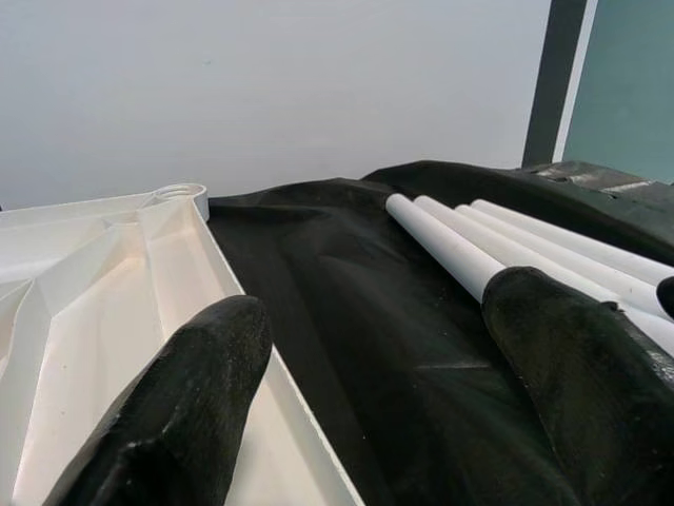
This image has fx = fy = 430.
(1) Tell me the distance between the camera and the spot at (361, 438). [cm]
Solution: 19.8 centimetres
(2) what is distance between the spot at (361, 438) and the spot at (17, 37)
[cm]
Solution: 54.9 centimetres
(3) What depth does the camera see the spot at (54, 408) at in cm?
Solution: 19.5 centimetres
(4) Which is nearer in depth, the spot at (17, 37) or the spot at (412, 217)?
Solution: the spot at (412, 217)
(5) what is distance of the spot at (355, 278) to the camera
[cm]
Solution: 31.3 centimetres
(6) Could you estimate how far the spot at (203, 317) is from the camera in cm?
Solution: 8.2 centimetres
